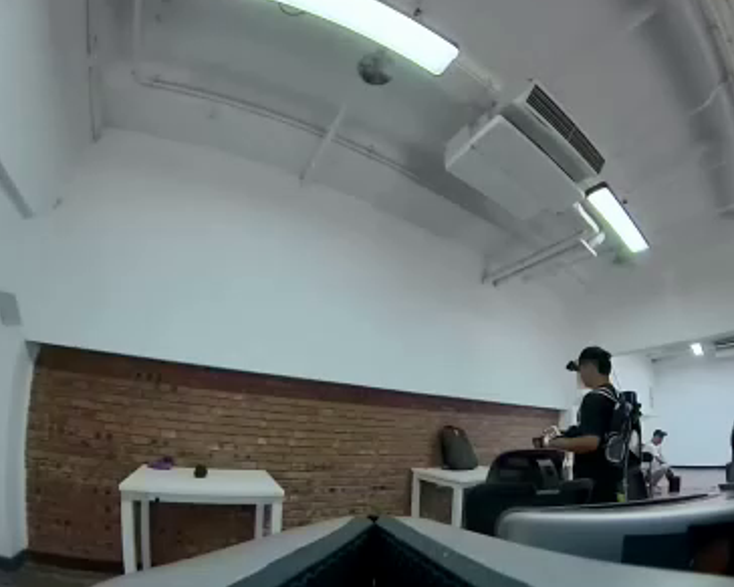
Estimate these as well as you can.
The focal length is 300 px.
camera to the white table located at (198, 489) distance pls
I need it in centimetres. 115.5 centimetres
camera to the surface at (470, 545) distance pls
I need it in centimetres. 6.6 centimetres
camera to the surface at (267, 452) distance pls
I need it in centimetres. 183.6 centimetres
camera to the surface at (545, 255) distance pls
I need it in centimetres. 287.9 centimetres
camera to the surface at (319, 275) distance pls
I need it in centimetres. 226.9 centimetres
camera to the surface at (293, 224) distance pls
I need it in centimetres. 229.2 centimetres
